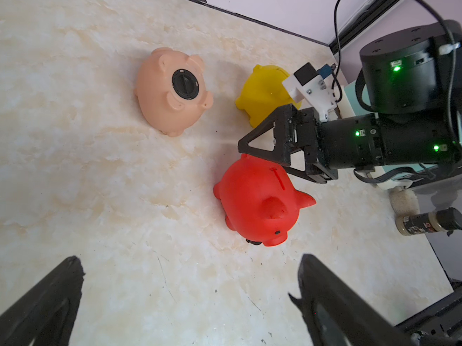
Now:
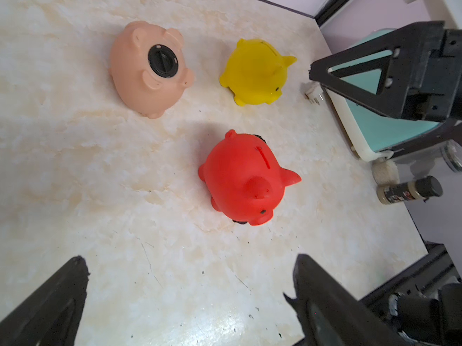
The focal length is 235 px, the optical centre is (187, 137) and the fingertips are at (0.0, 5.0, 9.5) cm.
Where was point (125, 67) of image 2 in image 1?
[150, 88]
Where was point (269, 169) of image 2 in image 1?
[284, 190]
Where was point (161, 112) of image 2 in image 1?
[181, 131]
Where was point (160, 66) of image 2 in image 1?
[182, 88]
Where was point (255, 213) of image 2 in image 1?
[269, 233]
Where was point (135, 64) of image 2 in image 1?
[160, 86]
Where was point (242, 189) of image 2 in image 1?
[257, 208]
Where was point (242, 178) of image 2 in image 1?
[257, 197]
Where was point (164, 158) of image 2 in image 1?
[181, 175]
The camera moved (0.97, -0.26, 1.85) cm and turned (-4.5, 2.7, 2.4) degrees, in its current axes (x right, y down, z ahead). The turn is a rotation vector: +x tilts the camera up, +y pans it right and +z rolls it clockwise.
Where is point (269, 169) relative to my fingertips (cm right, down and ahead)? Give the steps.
In image 1: (284, 190)
Lens distortion: small
Corrected for the turn = (284, 190) rotated by (4.5, -2.7, -2.4) degrees = (272, 166)
Parallax in x = 272 - 269 = 3 px, too small to triangulate
Depth ≈ 30.4 cm
Right of the camera = (x - centre x) · depth / focal length = (269 - 187) · 30.4 / 235 = 10.6 cm
Down from the camera = (y - centre y) · depth / focal length = (169 - 137) · 30.4 / 235 = 4.1 cm
From the fingertips = (right, down, depth) - fingertips = (10.6, 4.1, 30.4) - (0.0, 5.0, 9.5) = (10.6, -0.9, 20.9) cm
Would closing now pinch that exact spot? no
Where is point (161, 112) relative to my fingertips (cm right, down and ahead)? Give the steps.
In image 1: (181, 131)
Lens distortion: small
Corrected for the turn = (181, 131) rotated by (4.5, -2.7, -2.4) degrees = (169, 113)
Parallax in x = 169 - 161 = 8 px, too small to triangulate
Depth ≈ 34.7 cm
Right of the camera ≈ -3.8 cm
Down from the camera ≈ -3.4 cm
From the fingertips = (right, down, depth) - fingertips = (-3.8, -3.4, 34.7) - (0.0, 5.0, 9.5) = (-3.8, -8.4, 25.2) cm
Would closing now pinch that exact spot? no
